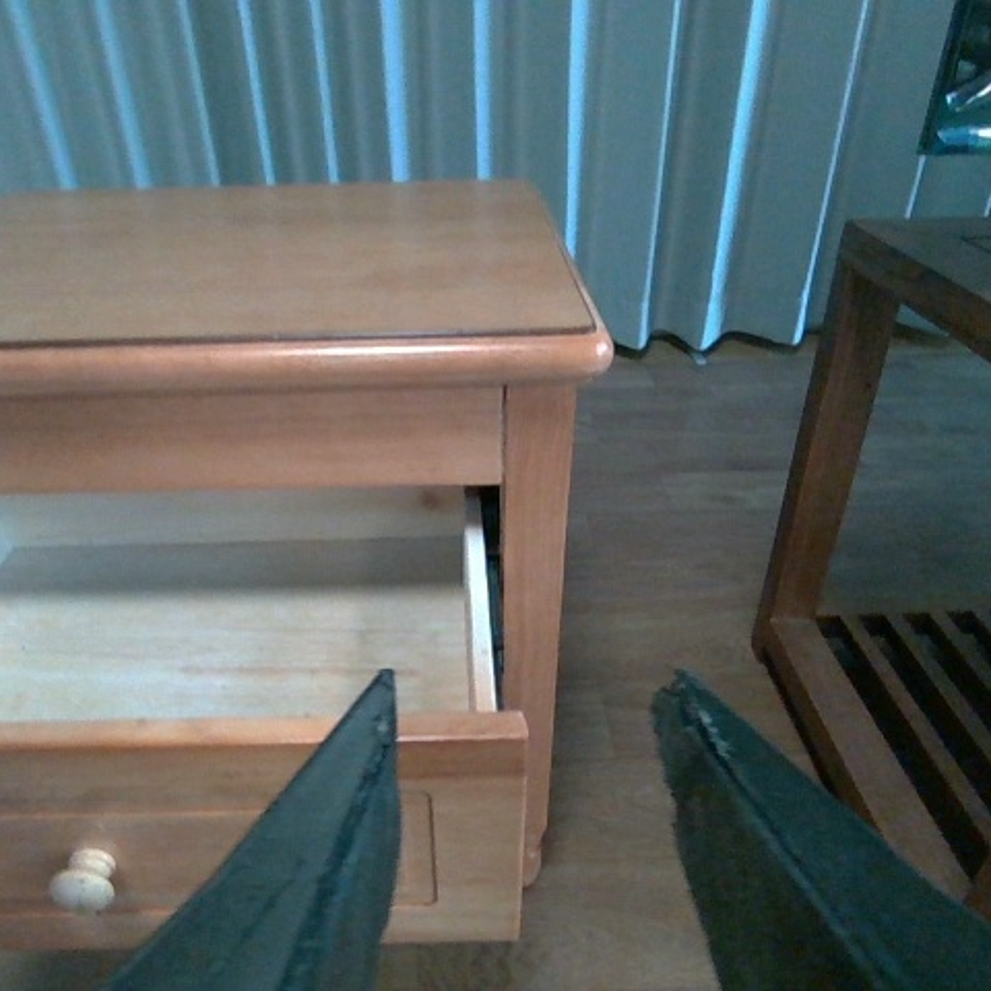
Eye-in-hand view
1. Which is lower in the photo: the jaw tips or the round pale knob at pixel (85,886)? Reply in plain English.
The round pale knob at pixel (85,886) is lower in the photo.
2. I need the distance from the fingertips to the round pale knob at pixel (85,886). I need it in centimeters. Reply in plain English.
The separation between the fingertips and the round pale knob at pixel (85,886) measures 30.8 centimeters.
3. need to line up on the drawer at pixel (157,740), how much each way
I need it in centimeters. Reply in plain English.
Aligning the claw with the drawer at pixel (157,740) in the gripper's own frame takes 12.0 centimeters to the left and 16.5 centimeters down.
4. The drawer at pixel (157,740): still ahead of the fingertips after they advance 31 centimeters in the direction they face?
No.
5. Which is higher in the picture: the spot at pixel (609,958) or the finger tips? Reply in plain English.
In the picture, the finger tips appear higher than the spot at pixel (609,958).
